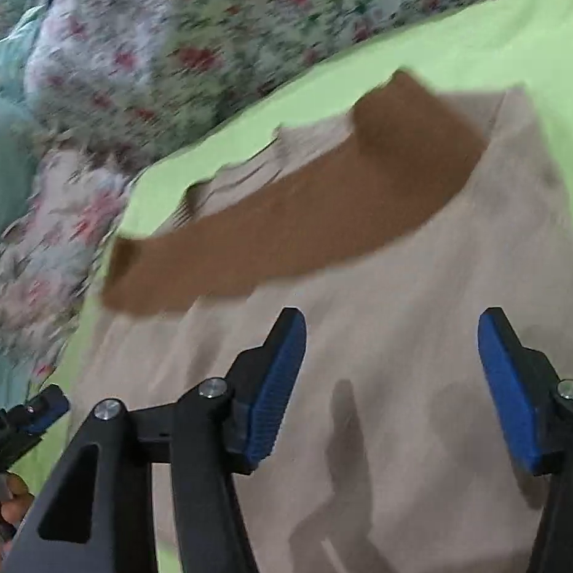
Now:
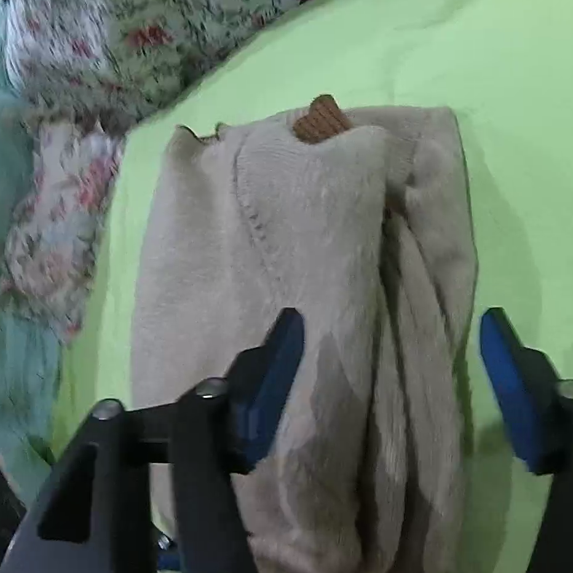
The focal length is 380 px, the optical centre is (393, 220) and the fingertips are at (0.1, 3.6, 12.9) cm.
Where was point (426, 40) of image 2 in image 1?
[488, 57]
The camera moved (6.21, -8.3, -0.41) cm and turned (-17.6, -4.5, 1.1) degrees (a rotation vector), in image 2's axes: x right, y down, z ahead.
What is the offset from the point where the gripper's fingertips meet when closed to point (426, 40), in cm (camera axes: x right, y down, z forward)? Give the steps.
In image 1: (488, 57)
Lens distortion: large, but it mostly cancels out here
Corrected for the turn = (488, 57) rotated by (17.6, 4.5, -1.1) degrees = (540, -118)
Parallax in y = -118 - 40 = -158 px
Pixels from centre = -118 - 220 = -338 px
Depth = (focal length × move down - pixels from centre × move ahead) / parallax = (380 × (-8.3) - (-338) × (-0.41)) / (-158) = (-3154 - 138.58) / (-158) = -3292.58 / (-158) = 20.8 cm
Right of the camera ≈ 2.0 cm
Down from the camera ≈ -10.8 cm
Offset = (right, down, depth) - fingertips = (2.0, -10.8, 20.8) - (0.1, 3.6, 12.9) = (1.9, -14.4, 7.9) cm
If I closed now, would that point be between the fingertips? no
